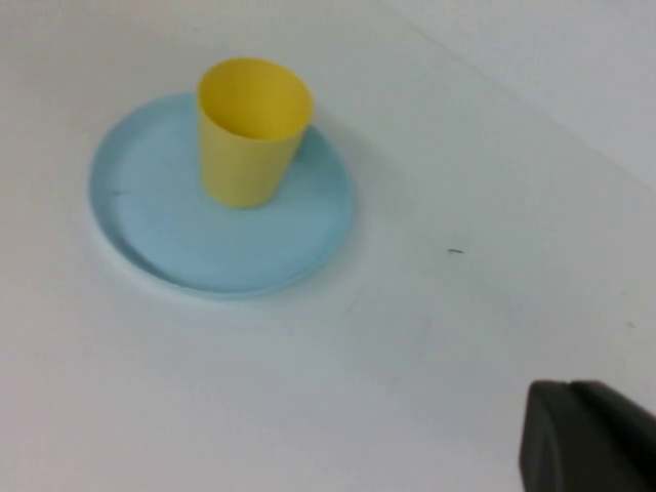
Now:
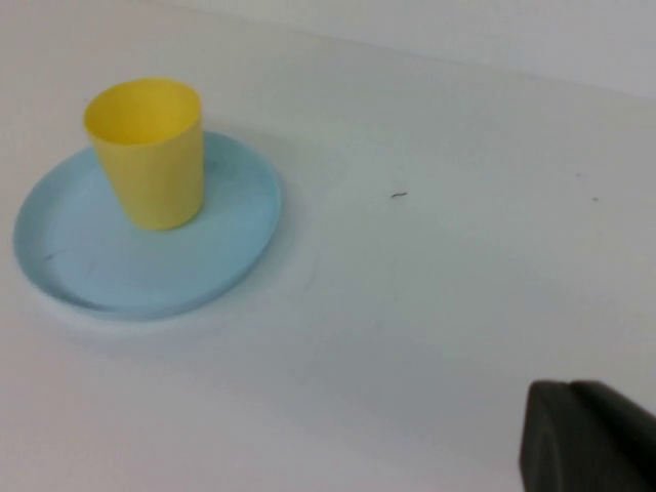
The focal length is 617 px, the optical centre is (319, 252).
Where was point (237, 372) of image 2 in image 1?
[258, 379]
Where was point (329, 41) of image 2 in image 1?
[446, 53]
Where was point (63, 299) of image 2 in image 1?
[121, 248]
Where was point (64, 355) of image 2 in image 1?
[106, 302]
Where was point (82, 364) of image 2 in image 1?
[121, 318]
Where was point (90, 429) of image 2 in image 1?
[112, 387]
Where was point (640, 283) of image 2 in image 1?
hidden
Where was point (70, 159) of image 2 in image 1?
[164, 98]
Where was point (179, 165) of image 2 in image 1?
[271, 162]
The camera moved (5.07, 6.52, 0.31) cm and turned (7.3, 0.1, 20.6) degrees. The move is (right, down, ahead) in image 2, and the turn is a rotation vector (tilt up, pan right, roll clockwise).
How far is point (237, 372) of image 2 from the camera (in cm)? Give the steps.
Same point in image 1: (258, 379)
Lens distortion: small
Corrected for the turn = (258, 379) rotated by (-7.3, -0.1, -20.6) degrees = (319, 476)
Parallax in y = 476 − 372 = 104 px
Pixels from centre = 476 − 252 = 224 px
Depth = (focal length × move down − pixels from centre × move ahead) ÷ parallax = (617 × 6.52 − 224 × 0.31) ÷ 104 = (4022.84 − 69.44) ÷ 104 = 3953.4 ÷ 104 = 38.0 cm
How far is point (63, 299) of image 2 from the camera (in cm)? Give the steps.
Same point in image 1: (121, 248)
Lens distortion: small
Corrected for the turn = (121, 248) rotated by (-7.3, -0.1, -20.6) degrees = (142, 397)
Parallax in y = 397 − 299 = 98 px
Pixels from centre = 397 − 252 = 145 px
Depth = (focal length × move down − pixels from centre × move ahead) ÷ parallax = (617 × 6.52 − 145 × 0.31) ÷ 98 = (4022.84 − 44.95) ÷ 98 = 3977.89 ÷ 98 = 40.6 cm
